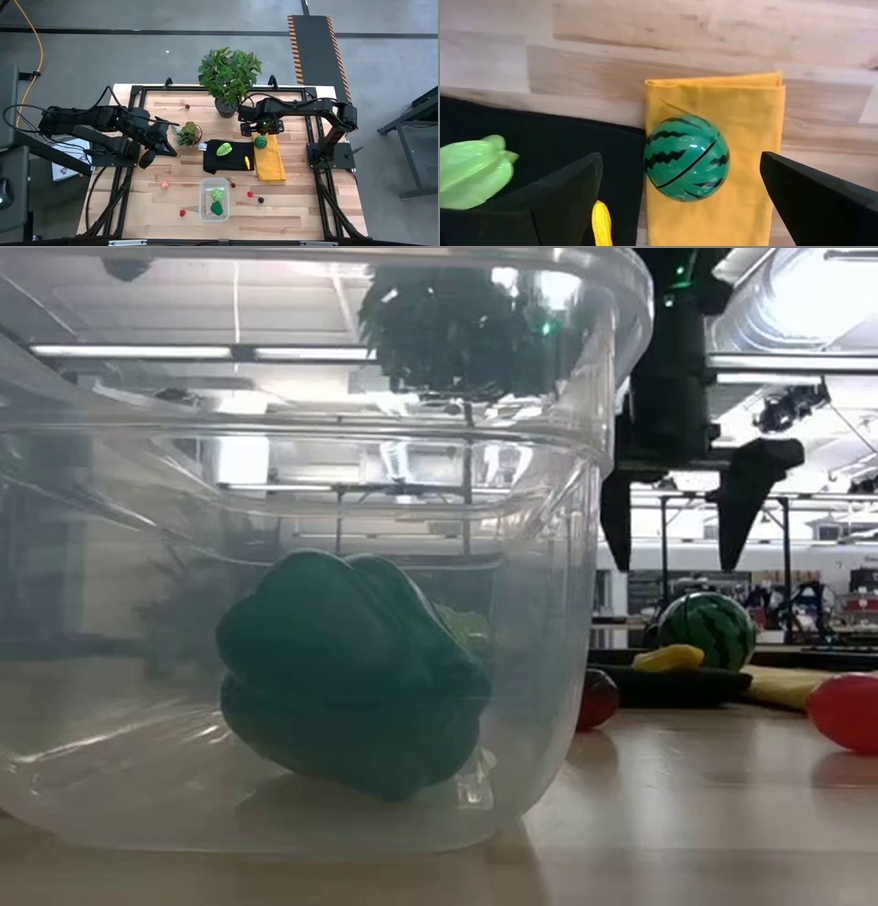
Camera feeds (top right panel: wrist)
Operator: Can you tell whether the striped green watermelon @ (686, 157) is broader than 0.1m? Reply YES or NO.
Robot: NO.
Operator: Which one is more distant from the lens: the folded yellow cloth @ (741, 116) or the striped green watermelon @ (686, 157)?
Robot: The folded yellow cloth.
